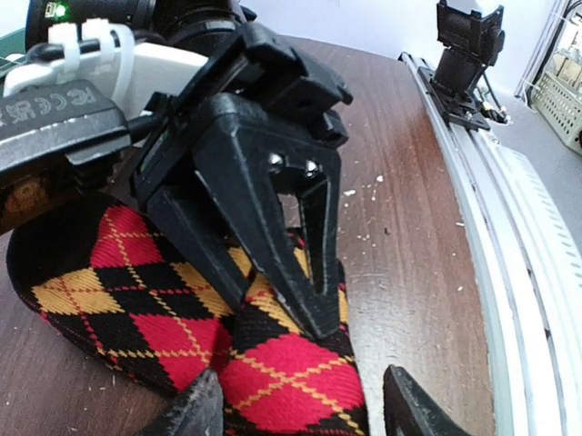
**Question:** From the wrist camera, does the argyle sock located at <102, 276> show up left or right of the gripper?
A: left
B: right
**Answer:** A: left

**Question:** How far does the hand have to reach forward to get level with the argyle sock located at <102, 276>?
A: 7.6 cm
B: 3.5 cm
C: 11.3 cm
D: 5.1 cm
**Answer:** B: 3.5 cm

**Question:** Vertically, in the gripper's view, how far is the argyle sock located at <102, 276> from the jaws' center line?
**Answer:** Up: 1.5 cm.

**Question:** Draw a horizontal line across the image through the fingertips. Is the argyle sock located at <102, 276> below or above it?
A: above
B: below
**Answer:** A: above

